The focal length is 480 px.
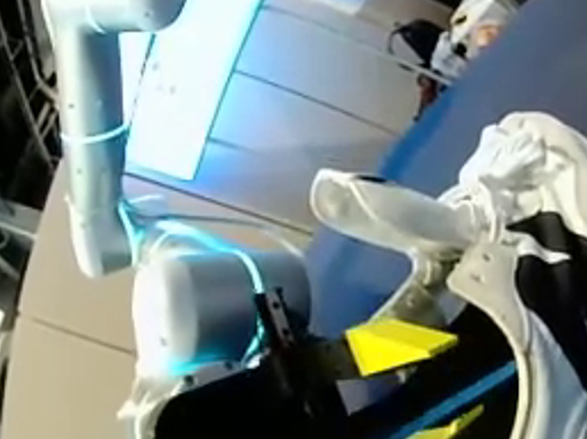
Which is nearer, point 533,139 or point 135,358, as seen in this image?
point 533,139

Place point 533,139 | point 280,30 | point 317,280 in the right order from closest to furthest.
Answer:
point 533,139
point 317,280
point 280,30

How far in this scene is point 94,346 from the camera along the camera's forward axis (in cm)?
215.7

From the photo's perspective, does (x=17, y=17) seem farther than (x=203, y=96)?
Yes

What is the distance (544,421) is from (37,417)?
250.3 cm

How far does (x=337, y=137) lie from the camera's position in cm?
266.0

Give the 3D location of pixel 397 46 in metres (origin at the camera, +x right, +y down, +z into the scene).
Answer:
(0.607, -1.100, 2.843)

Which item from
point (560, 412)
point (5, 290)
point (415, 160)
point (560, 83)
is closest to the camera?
point (560, 412)

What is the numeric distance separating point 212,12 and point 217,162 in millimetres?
773

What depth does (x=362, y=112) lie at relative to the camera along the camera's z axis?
8.975 feet

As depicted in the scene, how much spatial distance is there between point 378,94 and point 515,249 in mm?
2734

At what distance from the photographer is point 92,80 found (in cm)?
54.9

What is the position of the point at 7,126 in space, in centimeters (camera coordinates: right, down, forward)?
(-357.8, -124.1, 515.2)

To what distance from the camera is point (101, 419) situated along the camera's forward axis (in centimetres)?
210.0

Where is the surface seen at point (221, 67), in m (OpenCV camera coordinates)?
(-0.330, -0.669, 2.034)

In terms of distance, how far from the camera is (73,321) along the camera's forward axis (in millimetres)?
2155

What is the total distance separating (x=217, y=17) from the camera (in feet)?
6.54

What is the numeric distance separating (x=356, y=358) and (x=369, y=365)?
0.01m

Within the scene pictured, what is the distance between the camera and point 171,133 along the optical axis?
207.3 centimetres

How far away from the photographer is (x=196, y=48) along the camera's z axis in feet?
6.59

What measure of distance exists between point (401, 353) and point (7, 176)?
21.256ft

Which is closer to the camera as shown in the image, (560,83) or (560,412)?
(560,412)

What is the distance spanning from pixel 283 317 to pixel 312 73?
103.11 inches
